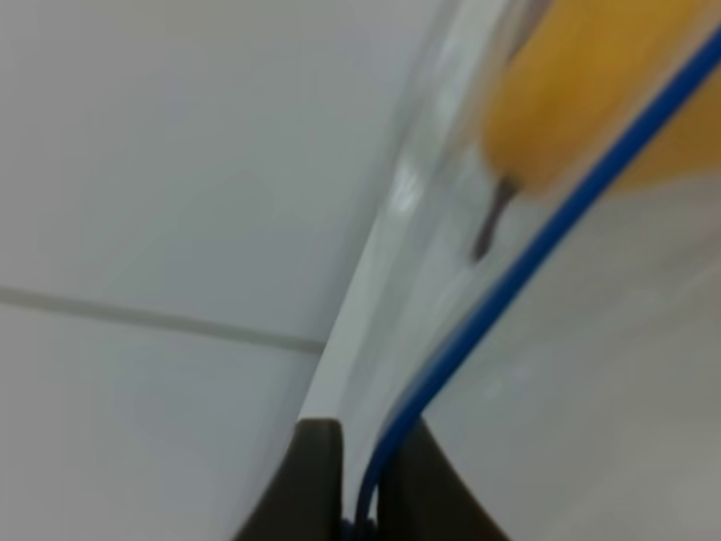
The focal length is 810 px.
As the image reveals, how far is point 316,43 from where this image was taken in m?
0.345

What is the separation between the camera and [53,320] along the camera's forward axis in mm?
329

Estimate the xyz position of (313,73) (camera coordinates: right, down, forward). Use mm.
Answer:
(-20, -84, 346)

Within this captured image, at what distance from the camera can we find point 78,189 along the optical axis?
0.323m

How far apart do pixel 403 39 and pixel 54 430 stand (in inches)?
8.74

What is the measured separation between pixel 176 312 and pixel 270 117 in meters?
0.092

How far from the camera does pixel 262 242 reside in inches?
13.84

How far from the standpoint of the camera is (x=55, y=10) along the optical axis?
0.310 meters

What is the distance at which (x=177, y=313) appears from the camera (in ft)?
1.132

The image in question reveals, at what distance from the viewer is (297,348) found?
1.193 feet

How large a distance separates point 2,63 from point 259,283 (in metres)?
0.133

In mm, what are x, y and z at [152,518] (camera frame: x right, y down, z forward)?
(-91, 108, 355)

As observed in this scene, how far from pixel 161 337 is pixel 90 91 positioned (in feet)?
0.341

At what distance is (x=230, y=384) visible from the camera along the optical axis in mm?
358

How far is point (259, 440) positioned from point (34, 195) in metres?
0.142

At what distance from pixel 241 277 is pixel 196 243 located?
0.024 metres

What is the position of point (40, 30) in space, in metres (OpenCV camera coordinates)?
(-0.122, -0.091, 0.310)

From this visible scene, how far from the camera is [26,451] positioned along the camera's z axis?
334mm
